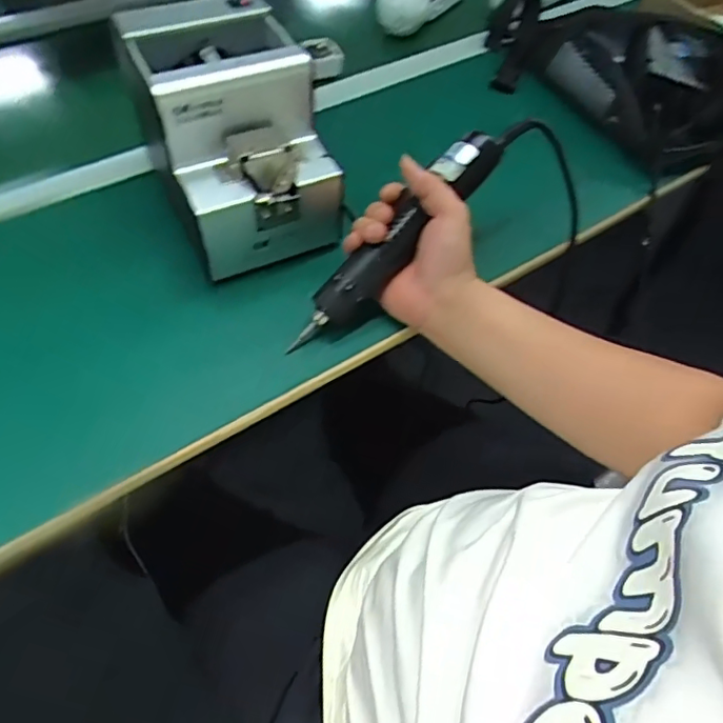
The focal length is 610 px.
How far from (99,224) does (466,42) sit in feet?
1.611

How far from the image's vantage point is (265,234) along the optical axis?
1.664ft

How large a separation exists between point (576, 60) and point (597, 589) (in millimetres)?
578

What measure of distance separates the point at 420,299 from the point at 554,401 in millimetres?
138

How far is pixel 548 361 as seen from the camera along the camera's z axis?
1.605ft

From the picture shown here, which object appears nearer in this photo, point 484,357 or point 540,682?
point 540,682

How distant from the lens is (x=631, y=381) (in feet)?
1.598

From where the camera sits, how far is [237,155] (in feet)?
1.557

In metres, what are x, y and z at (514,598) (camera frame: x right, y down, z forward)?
(0.084, 0.130, 0.330)

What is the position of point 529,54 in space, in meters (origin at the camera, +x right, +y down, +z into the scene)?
(0.198, -0.361, 0.715)

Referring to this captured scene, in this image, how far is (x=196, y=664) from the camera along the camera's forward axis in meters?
0.629

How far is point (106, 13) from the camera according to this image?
75.5 centimetres

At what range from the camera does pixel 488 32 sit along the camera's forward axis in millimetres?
752

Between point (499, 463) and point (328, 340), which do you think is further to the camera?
point (499, 463)

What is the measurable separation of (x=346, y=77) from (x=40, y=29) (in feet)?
1.298

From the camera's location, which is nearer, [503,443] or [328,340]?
[328,340]

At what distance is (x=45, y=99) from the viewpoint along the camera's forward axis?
2.803 feet

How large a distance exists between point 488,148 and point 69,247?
38.6cm

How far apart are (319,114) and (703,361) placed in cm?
117.5

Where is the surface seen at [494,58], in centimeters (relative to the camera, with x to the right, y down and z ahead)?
(15.9, -36.3, 73.0)

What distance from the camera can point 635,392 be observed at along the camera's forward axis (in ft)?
1.591

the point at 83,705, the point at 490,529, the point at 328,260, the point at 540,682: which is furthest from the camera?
the point at 83,705

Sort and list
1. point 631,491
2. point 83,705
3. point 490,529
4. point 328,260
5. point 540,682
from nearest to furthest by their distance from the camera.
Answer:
point 540,682 < point 631,491 < point 490,529 < point 328,260 < point 83,705
